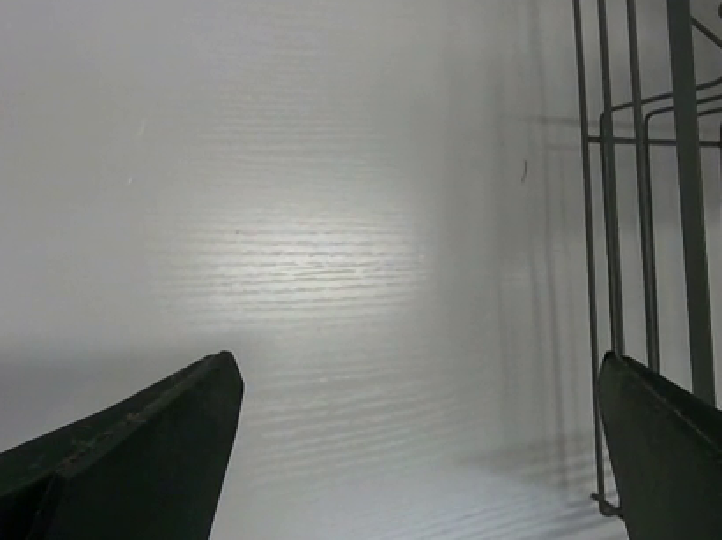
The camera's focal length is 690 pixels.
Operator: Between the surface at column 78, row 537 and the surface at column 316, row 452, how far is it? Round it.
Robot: roughly 22cm
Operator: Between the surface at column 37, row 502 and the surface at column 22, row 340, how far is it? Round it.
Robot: roughly 20cm
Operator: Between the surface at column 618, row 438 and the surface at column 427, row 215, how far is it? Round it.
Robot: roughly 20cm
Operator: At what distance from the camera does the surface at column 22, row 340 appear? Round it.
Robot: roughly 27cm
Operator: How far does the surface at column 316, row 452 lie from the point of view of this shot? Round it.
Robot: roughly 30cm
